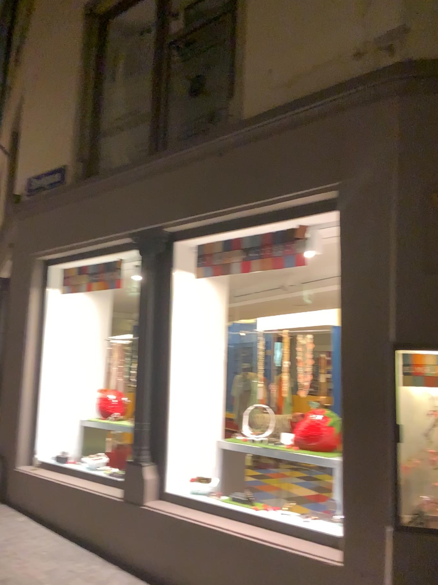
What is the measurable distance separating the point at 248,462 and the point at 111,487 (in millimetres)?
1288

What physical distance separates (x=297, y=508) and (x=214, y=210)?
2234 mm

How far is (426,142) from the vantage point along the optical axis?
302 centimetres

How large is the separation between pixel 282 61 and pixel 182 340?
2.42 m

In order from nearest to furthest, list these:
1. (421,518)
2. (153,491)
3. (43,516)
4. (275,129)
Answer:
(421,518) → (275,129) → (153,491) → (43,516)

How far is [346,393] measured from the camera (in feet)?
10.1

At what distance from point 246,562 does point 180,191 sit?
279 cm

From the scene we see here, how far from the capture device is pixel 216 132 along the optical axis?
13.3ft

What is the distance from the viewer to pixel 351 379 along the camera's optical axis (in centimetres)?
310

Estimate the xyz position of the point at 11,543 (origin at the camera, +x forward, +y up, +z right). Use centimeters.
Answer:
(443, -213, -177)

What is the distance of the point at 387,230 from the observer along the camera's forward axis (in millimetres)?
3053

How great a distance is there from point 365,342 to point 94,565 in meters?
2.83

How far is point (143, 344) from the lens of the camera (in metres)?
4.51

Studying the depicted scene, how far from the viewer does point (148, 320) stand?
450cm

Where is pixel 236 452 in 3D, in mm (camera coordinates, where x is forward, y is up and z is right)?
(4407, -1357, 147)

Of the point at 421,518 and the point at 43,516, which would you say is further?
the point at 43,516

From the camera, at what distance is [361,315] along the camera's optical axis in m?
3.11

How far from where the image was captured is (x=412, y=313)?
287 centimetres

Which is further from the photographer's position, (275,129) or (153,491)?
(153,491)

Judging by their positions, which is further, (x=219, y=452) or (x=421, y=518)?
(x=219, y=452)

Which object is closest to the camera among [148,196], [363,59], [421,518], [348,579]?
[421,518]

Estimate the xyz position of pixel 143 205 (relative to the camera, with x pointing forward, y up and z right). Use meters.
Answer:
(4.56, 0.76, -0.66)

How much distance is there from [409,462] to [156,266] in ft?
8.57
